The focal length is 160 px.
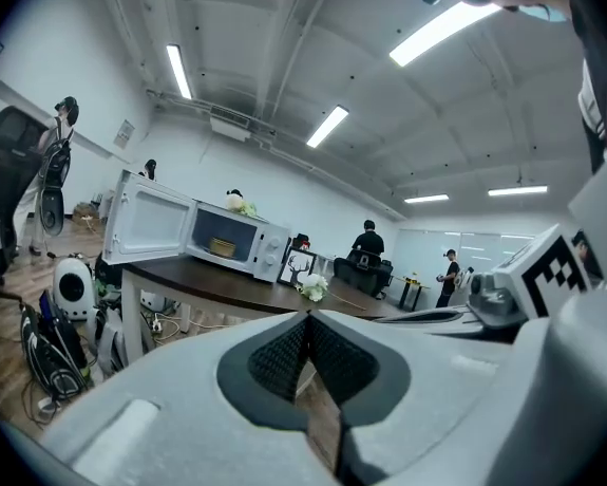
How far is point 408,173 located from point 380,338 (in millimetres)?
5232

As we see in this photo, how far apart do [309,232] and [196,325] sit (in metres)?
3.421

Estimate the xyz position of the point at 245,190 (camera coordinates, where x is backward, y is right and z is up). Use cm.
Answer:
(-366.8, -142.8, 126.3)

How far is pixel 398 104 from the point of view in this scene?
6.480 ft

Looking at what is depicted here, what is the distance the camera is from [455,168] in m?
2.746

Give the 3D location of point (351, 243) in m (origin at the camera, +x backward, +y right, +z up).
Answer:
(-4.697, 1.437, -0.024)

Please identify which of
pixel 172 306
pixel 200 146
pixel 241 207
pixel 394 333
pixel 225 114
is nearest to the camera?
pixel 394 333

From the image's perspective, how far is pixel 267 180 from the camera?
3794 mm

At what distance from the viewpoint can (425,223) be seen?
4269 millimetres

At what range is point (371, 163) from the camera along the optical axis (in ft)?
13.133

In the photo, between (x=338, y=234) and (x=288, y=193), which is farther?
(x=338, y=234)

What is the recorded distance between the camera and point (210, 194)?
341.9 centimetres

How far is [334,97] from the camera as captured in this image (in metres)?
2.306

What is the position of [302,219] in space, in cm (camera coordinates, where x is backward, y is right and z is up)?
(-418.1, -3.1, 63.0)

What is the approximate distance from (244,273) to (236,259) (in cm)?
9.5

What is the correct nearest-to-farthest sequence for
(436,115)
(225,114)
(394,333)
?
(394,333) → (436,115) → (225,114)

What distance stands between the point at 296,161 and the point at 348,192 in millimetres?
1851

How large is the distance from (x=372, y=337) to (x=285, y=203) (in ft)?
13.465

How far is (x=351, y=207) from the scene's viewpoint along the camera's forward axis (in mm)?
4570

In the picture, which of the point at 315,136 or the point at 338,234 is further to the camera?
the point at 338,234

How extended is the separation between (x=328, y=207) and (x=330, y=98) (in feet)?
8.787

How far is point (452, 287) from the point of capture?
113.24 inches
